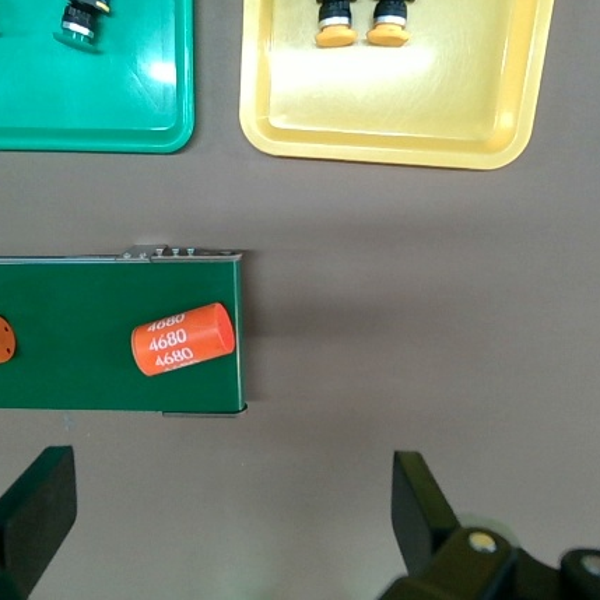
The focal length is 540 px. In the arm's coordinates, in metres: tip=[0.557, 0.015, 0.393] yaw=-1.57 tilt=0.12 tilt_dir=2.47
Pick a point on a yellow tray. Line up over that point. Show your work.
Yellow tray: pixel (446, 100)
Spot straight below the gripper: (289, 244)
Error right in the image: about 0.150 m
Error up in the image: about 0.140 m
Image right, in the arm's axes = (cos(yaw), sin(yaw)) = (cos(-1.57), sin(-1.57)) = (0.001, -1.000)
Image up, in the arm's axes = (-sin(yaw), cos(yaw)) = (1.000, 0.001)
Move = error right * image right + error up * image up = 0.150 * (0.001, -1.000) + 0.140 * (1.000, 0.001) = (0.140, -0.150) m
Goal = tip + move = (0.557, 0.015) + (0.140, -0.150) = (0.697, -0.135) m
Distance to move = sqrt(0.140^2 + (-0.150)^2) = 0.205 m
Lined up before the move (within 0.02 m)? 0.205 >= 0.02, so no
